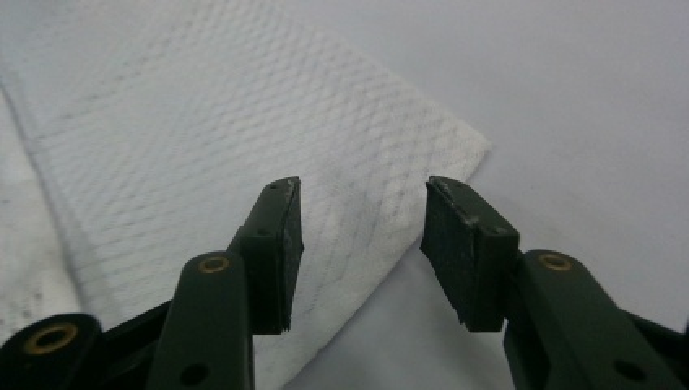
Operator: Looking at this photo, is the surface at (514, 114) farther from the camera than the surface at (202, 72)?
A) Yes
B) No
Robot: B)
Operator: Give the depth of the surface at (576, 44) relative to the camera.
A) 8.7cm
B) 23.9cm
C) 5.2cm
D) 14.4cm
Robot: D)
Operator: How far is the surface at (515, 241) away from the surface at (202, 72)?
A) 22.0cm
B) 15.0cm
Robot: B)
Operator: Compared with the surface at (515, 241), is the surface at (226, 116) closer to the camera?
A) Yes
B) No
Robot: B)
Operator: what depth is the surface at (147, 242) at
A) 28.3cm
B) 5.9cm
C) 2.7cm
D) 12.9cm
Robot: D)
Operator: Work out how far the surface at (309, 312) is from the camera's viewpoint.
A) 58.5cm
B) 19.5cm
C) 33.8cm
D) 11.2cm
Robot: D)
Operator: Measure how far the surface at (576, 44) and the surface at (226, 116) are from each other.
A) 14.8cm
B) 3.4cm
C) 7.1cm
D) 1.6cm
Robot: A)
